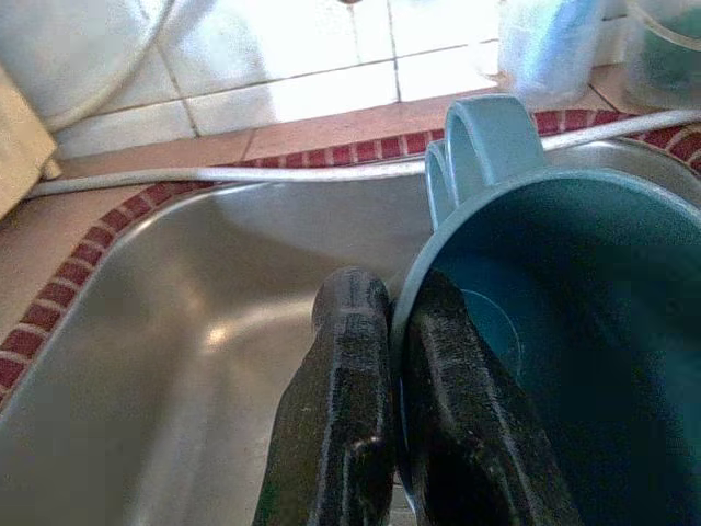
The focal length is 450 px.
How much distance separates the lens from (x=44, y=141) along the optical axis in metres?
0.36

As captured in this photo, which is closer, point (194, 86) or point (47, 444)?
point (47, 444)

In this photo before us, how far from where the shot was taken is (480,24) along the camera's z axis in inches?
13.36

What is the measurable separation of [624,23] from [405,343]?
30.9 centimetres

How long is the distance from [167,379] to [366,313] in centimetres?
33.0

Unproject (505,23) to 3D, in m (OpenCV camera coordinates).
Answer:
(0.102, -0.161, 0.299)

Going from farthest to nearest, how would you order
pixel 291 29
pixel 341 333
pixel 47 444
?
pixel 291 29
pixel 47 444
pixel 341 333

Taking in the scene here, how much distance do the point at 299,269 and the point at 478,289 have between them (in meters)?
0.28

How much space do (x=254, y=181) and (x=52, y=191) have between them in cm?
17.5

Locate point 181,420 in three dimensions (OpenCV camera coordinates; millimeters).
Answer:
(-137, 125, 342)

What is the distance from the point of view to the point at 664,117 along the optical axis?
0.884ft

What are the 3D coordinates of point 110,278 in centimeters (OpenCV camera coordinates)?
(-17.1, 1.3, 30.4)

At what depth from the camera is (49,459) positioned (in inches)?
9.24

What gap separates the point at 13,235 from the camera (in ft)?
1.06

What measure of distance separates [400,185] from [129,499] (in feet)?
0.93

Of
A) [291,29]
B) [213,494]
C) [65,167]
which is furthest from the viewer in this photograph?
[65,167]

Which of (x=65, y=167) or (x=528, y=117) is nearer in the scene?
(x=528, y=117)

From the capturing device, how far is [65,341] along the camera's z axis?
262mm

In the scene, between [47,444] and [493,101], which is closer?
[493,101]

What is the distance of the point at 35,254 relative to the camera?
0.30 metres

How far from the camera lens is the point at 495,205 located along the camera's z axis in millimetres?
77

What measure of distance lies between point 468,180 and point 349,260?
0.30 m

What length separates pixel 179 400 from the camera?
0.35m
